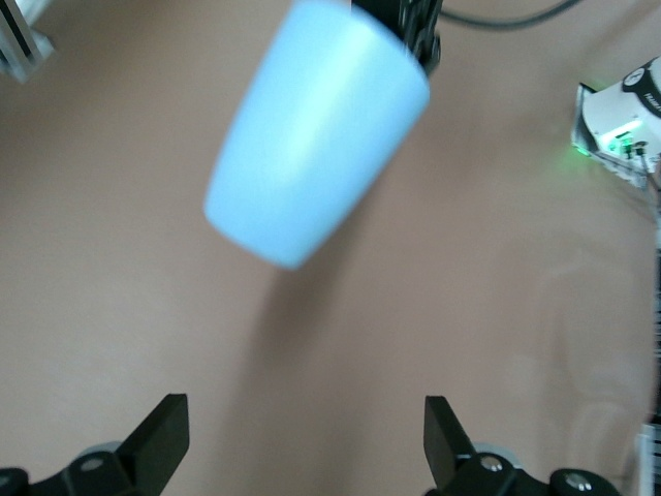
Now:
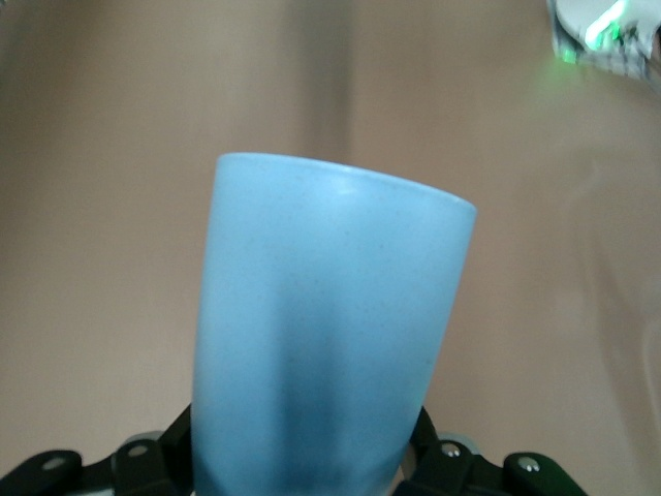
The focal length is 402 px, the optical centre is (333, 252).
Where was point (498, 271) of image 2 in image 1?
[467, 316]
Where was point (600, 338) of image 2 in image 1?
[540, 404]
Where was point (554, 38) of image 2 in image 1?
[573, 129]
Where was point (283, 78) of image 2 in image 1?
hidden
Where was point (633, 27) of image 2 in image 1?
[641, 147]
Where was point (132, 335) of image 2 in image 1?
[122, 267]
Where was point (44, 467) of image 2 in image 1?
on the gripper
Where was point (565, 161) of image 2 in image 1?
[554, 239]
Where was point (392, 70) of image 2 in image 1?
[426, 111]
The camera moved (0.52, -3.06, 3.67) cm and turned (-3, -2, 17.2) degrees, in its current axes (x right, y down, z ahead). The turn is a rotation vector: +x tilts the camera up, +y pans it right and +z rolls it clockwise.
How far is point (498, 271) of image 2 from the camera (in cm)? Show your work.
Same point in image 1: (467, 316)
Lens distortion: small
Corrected for the turn = (467, 316) rotated by (3, 2, -17.2) degrees = (492, 251)
Disparity in y = 251 - 271 = -20 px
Pixels from centre = 251 - 252 = -1 px
Depth = (focal length * move down - pixels from centre * move ahead) / disparity = (402 * (-3.06) - (-1) * 3.67) / (-20) = (-1230.12 - (-3.67)) / (-20) = -1226.45 / (-20) = 61.3 cm
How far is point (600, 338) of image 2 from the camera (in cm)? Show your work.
Same point in image 1: (540, 404)
Lens distortion: small
Corrected for the turn = (540, 404) rotated by (3, 2, -17.2) degrees = (588, 314)
Disparity in y = 314 - 338 = -24 px
Pixels from centre = 314 - 252 = 62 px
Depth = (focal length * move down - pixels from centre * move ahead) / disparity = (402 * (-3.06) - 62 * 3.67) / (-24) = (-1230.12 - 227.54) / (-24) = -1457.66 / (-24) = 60.7 cm
